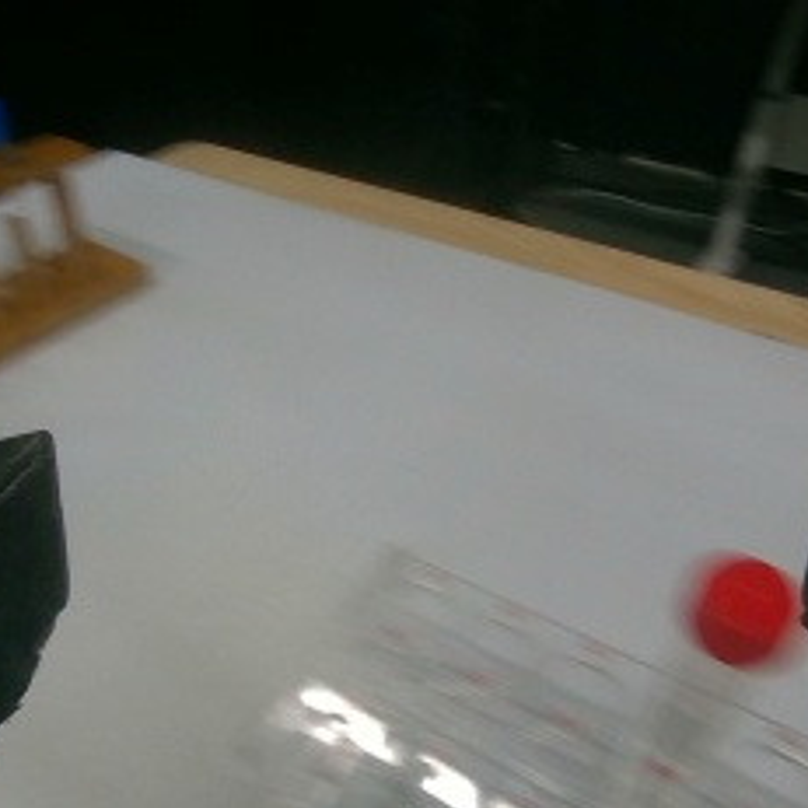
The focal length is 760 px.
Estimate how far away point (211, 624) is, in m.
0.29
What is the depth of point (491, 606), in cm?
21.5
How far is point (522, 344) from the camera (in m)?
0.44
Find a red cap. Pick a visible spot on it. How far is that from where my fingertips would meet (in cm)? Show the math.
Where the fingertips would meet: pixel (415, 463), depth ≈ 11.2 cm
Red cap: pixel (746, 606), depth ≈ 14.6 cm
Forward = object depth − fingertip depth = 14.6 − 11.2 = 3.4 cm
Right of the fingertips ≈ 6.7 cm
Down from the fingertips ≈ 3.0 cm
Straight-line distance = √(forward² + right² + down²) = √(3.4² + 6.7² + 3.0²) = 8.1 cm
